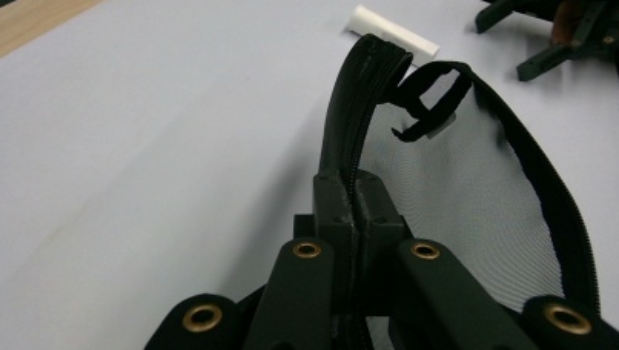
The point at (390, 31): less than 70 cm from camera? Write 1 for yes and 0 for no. 1
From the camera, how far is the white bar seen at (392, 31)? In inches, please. 12.5 in.
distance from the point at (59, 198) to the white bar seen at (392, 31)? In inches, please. 11.8 in.
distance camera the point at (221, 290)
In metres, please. 0.186 m.
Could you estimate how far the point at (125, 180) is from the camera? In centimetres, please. 21.9 cm.
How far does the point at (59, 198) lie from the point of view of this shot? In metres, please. 0.207 m.
